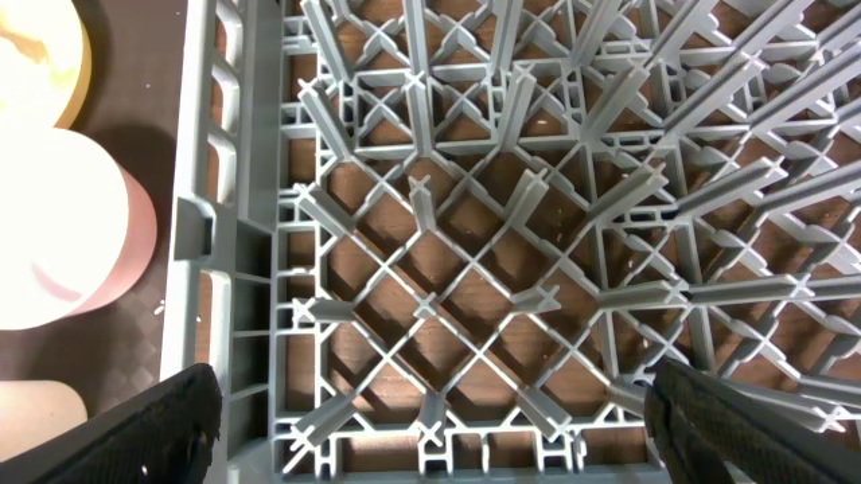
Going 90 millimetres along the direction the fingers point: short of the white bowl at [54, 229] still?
yes
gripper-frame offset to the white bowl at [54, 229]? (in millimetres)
left 254 millimetres / down 44 millimetres / forward 197 millimetres
